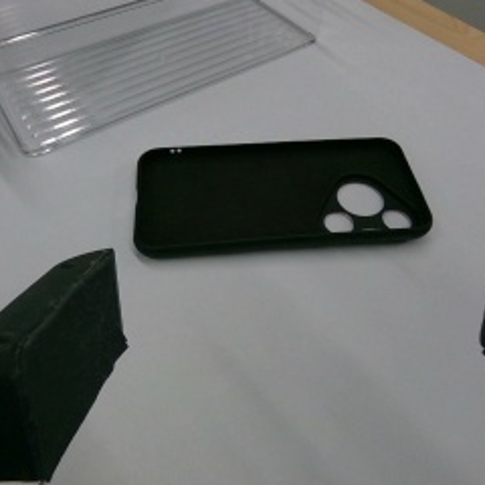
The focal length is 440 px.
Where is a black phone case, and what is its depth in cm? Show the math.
Location: (235, 197)
Edges: (137, 204), (418, 185)
Span in pixels = √((418 − 137)² + (204 − 185)²) = 282 px
Physical span ≈ 17.1 cm
Depth = focal length × physical span / span in pixels = 440 × 17.1 / 282 = 26.7 cm
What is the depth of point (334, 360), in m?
0.207
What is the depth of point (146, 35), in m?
0.356
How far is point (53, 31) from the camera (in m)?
0.226
